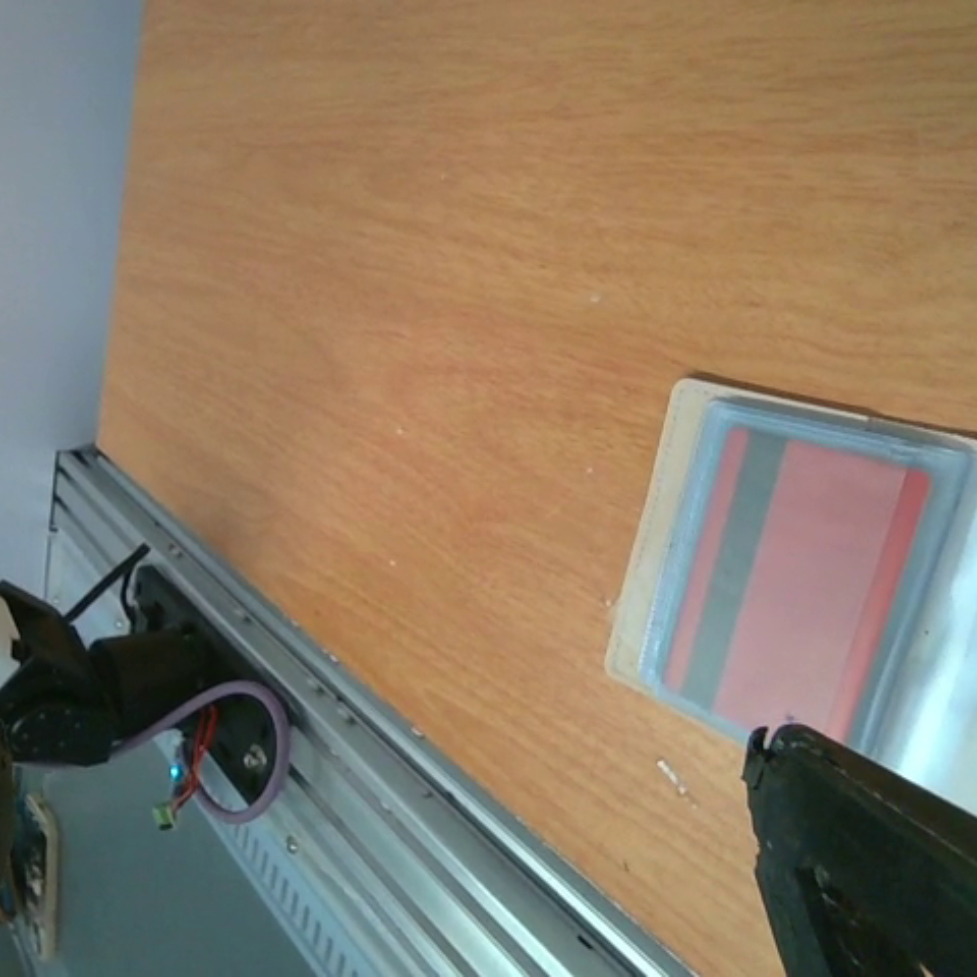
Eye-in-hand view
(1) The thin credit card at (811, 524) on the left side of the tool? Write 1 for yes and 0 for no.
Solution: 0
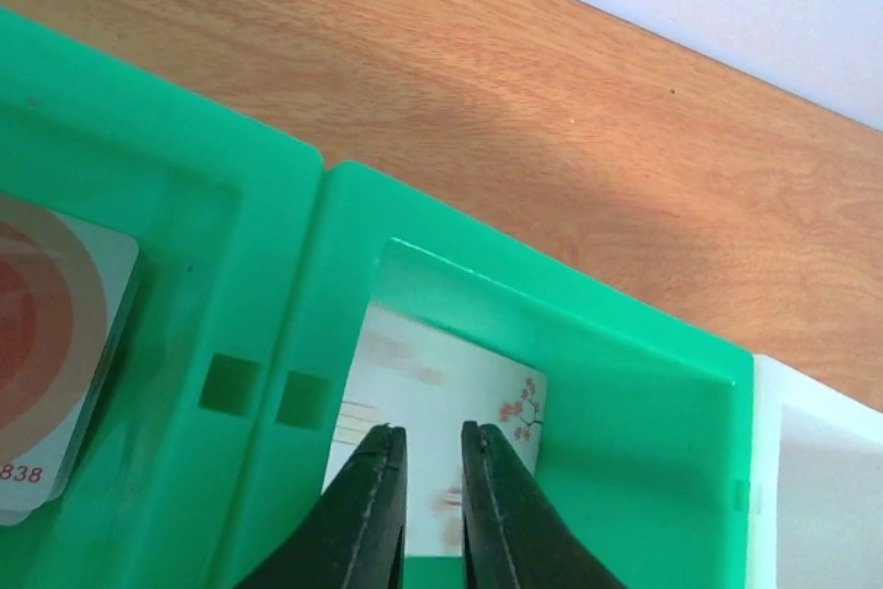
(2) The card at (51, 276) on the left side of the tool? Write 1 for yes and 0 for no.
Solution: 1
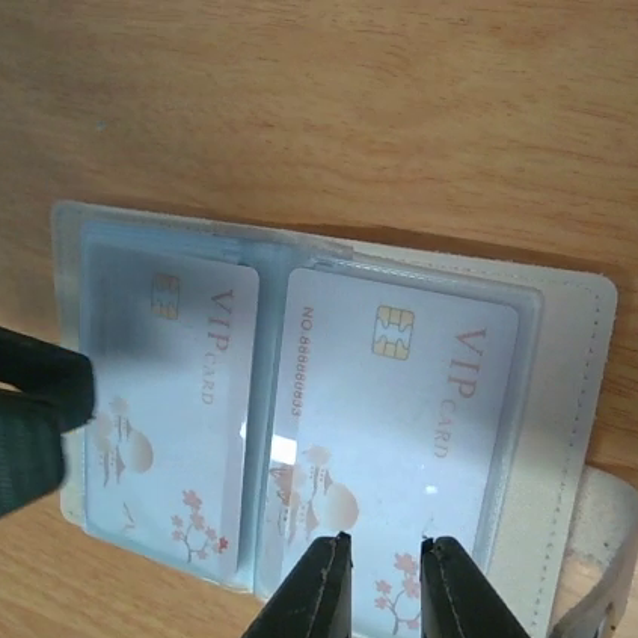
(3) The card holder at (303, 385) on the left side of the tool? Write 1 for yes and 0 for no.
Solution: 1
